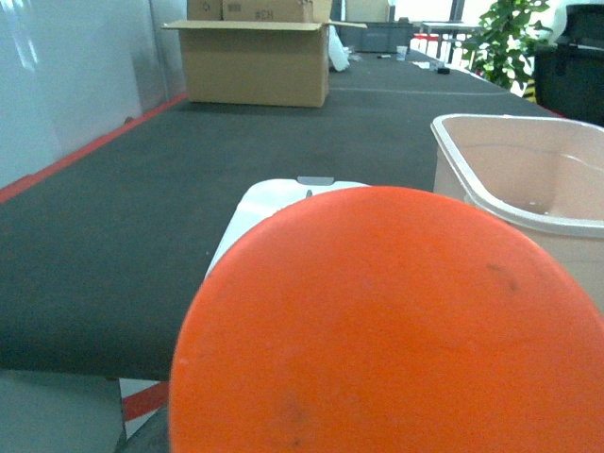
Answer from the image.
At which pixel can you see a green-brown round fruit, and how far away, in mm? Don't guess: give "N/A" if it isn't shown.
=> N/A
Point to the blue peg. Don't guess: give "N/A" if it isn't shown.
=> N/A
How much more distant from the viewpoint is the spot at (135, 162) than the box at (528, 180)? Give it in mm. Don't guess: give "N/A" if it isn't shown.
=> Approximately 221 millimetres.
